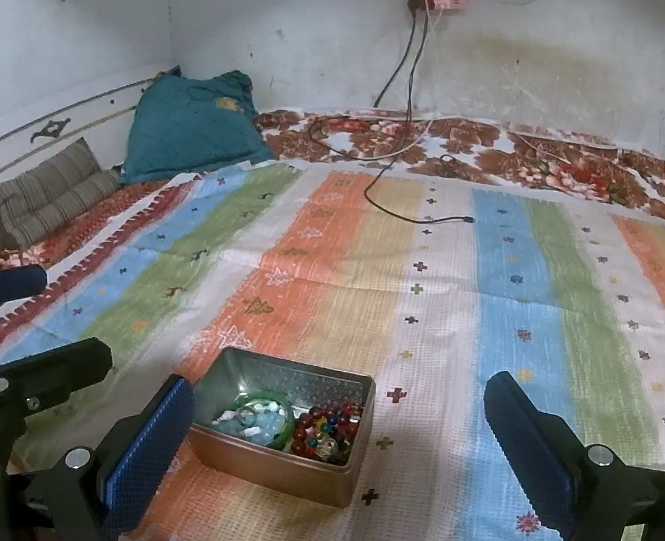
| lens-to-spot at (547, 488) distance | 6 centimeters |
| more distant: the spot at (377, 495) or the spot at (307, 8) | the spot at (307, 8) |
| the spot at (377, 495) to the spot at (454, 191) straight line | 63 centimeters |
| range to the spot at (499, 66) | 89 centimeters |
